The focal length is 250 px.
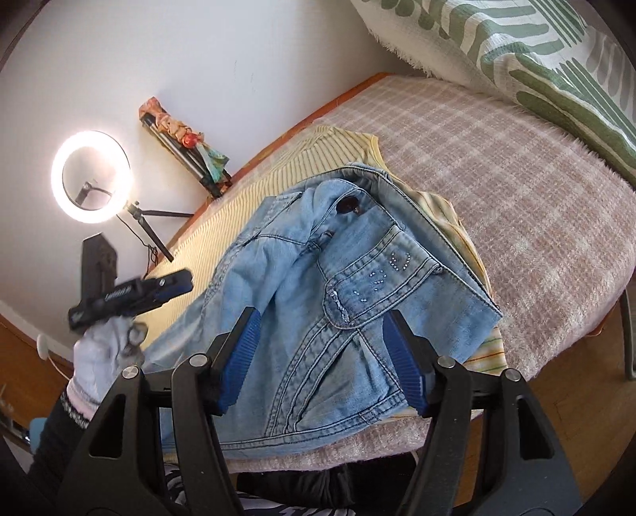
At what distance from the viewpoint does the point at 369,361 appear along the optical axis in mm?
156

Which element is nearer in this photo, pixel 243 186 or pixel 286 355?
pixel 286 355

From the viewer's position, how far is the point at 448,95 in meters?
0.307

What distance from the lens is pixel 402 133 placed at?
316 millimetres

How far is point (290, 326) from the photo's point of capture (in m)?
0.223

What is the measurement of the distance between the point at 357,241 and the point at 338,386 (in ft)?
0.410

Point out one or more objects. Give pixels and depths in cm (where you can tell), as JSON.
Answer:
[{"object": "lit ring light", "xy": [92, 177]}, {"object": "green-and-white patterned cushion", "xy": [537, 52]}, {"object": "pink checked blanket", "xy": [517, 191], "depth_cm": 17.6}]

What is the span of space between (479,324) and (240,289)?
0.722 ft

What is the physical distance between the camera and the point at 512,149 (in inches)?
7.76

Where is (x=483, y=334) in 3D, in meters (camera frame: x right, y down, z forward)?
(0.104, 0.054, 0.125)

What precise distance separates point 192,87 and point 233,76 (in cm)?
10.8

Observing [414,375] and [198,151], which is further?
[198,151]

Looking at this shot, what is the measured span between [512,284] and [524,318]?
0.030m

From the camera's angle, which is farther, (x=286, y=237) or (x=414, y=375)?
(x=286, y=237)

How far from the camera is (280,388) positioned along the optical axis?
0.645ft

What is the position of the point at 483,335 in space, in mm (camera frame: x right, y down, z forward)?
(104, 54, 125)

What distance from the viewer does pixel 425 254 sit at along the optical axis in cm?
16.7

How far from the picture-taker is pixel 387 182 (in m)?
0.217
